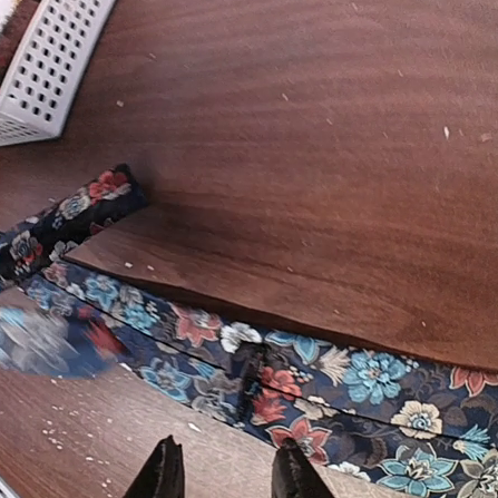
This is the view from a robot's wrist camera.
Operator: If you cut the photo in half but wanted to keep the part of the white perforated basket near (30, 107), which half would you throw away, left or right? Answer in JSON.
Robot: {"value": "right"}
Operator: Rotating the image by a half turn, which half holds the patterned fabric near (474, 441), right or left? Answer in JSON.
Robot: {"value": "left"}
